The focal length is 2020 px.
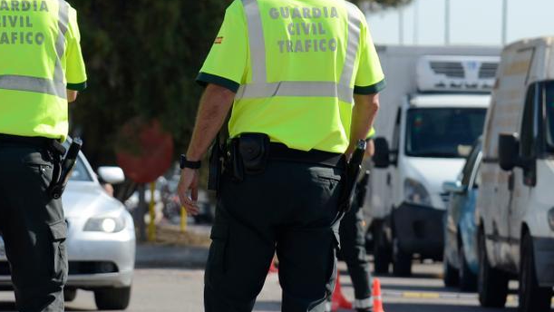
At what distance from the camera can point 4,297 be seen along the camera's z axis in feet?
64.7

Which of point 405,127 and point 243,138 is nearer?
point 243,138

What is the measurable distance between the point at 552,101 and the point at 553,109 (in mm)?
86

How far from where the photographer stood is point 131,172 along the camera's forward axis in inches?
1259

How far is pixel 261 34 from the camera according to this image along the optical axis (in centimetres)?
742

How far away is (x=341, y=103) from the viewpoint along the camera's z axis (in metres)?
7.58

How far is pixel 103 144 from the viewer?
33.2 meters

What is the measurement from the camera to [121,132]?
1268 inches

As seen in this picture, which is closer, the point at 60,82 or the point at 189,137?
the point at 60,82

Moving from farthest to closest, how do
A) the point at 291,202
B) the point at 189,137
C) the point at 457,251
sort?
the point at 189,137 > the point at 457,251 > the point at 291,202

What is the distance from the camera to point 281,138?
738cm

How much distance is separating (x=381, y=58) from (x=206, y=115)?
2061cm

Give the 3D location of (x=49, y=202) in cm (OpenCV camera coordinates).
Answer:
(-85, 18, 758)

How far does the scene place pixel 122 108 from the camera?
32351 mm

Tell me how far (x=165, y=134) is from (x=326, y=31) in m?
24.4

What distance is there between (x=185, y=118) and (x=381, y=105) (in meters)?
3.47

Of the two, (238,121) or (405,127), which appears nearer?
(238,121)

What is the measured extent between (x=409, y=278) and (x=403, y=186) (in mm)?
1238

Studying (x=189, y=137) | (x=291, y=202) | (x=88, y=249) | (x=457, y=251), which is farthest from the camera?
(x=189, y=137)

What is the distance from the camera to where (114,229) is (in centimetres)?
1656

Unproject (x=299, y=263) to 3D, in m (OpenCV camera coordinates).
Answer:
(0.08, 0.39, 7.38)

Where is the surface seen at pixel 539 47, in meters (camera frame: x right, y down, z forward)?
(2.36, -0.97, 18.18)

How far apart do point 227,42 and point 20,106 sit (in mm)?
830
